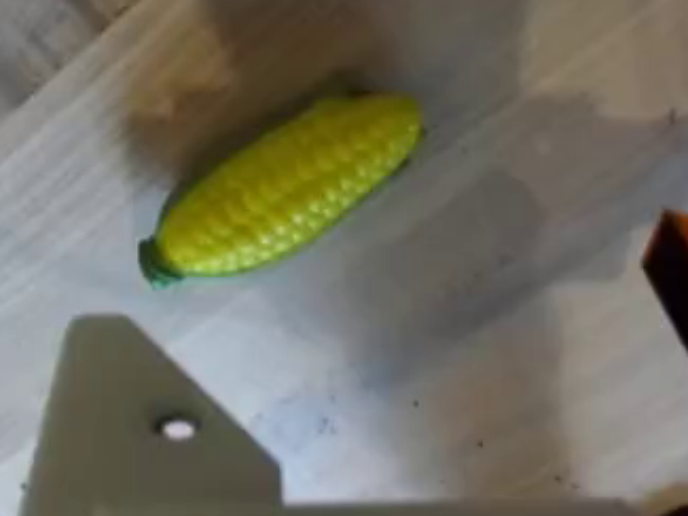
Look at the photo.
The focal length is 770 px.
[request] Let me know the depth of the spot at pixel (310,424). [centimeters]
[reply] The spot at pixel (310,424) lies at roughly 28.7 cm from the camera.
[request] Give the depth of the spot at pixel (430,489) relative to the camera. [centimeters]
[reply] The estimated depth of the spot at pixel (430,489) from the camera is 30.5 cm.
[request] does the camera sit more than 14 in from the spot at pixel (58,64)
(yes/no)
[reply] No
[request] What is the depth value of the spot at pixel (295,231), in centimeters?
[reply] The spot at pixel (295,231) sits 22.1 cm from the camera.
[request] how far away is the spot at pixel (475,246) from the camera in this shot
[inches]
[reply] From where the picture was taken, the spot at pixel (475,246) is about 10.4 in away.
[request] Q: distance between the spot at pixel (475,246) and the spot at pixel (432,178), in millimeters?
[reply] Measured in 3D, the distance from the spot at pixel (475,246) to the spot at pixel (432,178) is 29 mm.
